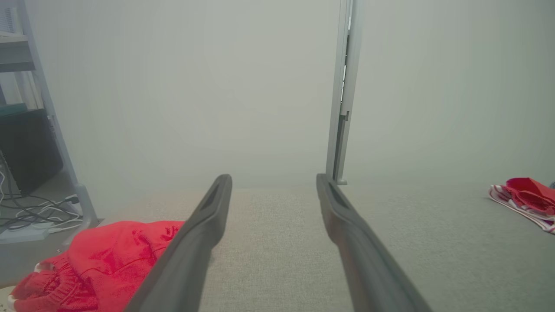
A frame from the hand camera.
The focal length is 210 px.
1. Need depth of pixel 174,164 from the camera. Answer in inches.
30.5 inches.
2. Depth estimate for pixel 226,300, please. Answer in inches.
9.0 inches.
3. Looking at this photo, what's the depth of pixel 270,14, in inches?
24.1 inches.
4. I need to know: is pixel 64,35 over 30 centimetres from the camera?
Yes.
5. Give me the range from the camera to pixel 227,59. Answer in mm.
653 millimetres.
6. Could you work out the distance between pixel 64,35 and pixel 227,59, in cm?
50.2 centimetres.
